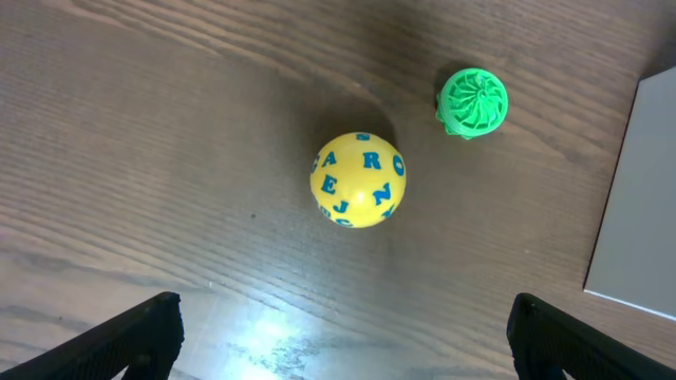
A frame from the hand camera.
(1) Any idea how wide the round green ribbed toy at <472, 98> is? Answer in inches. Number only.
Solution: 2
